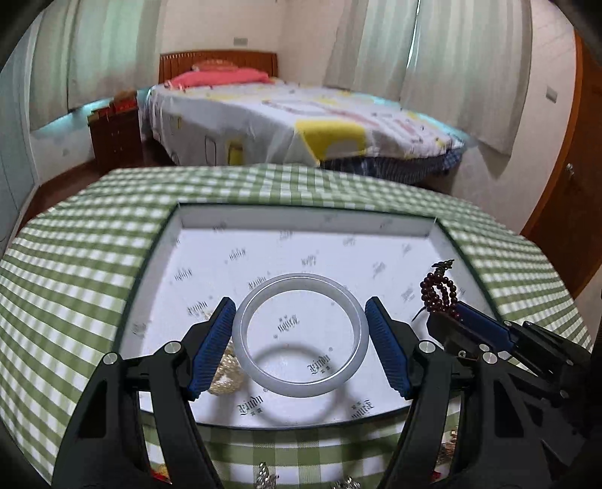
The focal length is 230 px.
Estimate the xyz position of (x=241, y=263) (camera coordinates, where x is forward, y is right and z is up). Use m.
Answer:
(0.220, -0.058, -0.019)

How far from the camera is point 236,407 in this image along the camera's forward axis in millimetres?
121

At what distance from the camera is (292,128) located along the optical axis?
1.377 ft

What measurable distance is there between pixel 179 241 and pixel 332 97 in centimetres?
124.8

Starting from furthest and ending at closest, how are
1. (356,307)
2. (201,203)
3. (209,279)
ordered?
(201,203), (209,279), (356,307)

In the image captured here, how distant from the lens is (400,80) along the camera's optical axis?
4.280ft

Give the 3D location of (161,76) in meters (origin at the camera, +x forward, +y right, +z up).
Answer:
(1.410, -1.268, 1.517)

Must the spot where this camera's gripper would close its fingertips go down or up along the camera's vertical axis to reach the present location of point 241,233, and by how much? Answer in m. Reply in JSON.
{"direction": "up", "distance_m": 0.046}

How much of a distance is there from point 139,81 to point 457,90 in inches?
97.32

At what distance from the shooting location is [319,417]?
0.123 metres

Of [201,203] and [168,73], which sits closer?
[201,203]

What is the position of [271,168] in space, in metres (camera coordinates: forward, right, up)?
(0.398, -0.054, 0.133)

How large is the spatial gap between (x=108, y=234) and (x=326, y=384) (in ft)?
0.981

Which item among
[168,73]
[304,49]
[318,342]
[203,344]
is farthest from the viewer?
[304,49]

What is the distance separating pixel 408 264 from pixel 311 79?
2.370m

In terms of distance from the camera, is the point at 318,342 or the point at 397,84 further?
the point at 397,84

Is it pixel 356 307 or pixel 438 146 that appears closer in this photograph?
pixel 356 307

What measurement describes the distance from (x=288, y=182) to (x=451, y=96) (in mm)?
1482

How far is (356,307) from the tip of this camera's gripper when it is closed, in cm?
3.2

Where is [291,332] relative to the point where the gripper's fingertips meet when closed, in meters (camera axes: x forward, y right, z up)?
(0.042, -0.007, -0.035)

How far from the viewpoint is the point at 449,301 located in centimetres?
13.7

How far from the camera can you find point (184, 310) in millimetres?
171

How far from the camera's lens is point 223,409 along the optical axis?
11.8cm

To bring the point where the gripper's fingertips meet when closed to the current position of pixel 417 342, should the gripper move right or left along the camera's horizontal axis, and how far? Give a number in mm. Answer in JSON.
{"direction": "right", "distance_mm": 45}

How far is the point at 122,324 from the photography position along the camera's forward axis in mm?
119

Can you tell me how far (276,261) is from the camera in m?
0.228

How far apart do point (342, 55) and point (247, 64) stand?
1.085 meters
